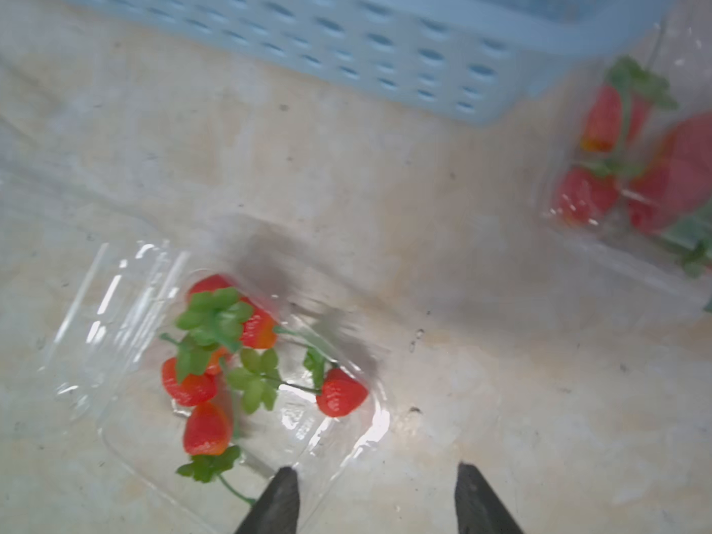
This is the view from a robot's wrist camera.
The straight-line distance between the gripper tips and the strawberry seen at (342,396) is 2.3 inches.
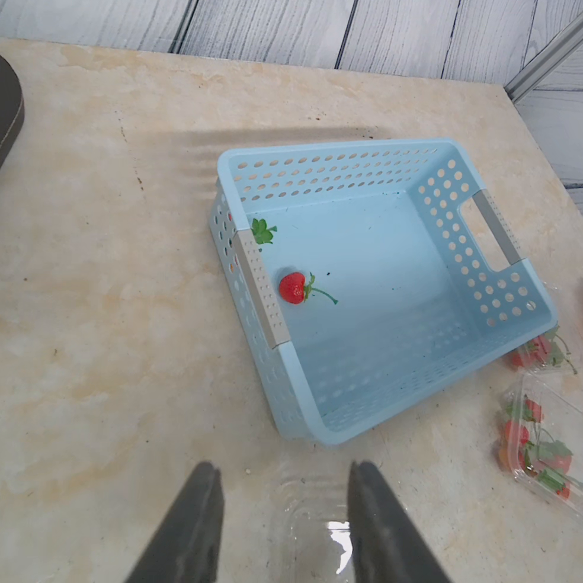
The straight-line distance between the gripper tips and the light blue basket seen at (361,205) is 14.7 inches.
